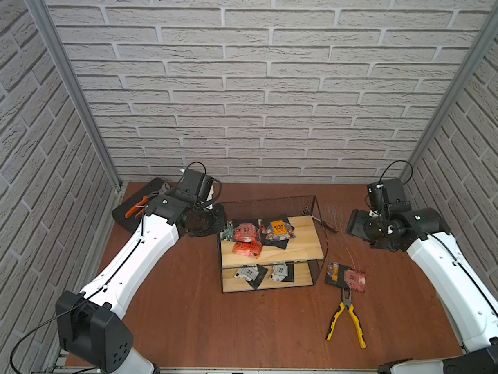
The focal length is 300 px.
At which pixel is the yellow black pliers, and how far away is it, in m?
(346, 294), 0.923 m
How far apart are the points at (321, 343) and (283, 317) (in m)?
0.126
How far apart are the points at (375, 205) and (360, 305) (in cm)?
42.8
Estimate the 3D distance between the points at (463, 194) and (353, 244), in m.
0.360
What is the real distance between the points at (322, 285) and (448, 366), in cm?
48.8
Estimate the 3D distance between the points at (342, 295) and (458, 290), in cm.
49.0
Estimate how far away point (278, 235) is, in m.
0.852
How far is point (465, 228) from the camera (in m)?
0.902
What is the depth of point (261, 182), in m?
1.261
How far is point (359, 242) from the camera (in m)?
1.047
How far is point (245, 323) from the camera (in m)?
0.874
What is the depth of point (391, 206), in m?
0.583
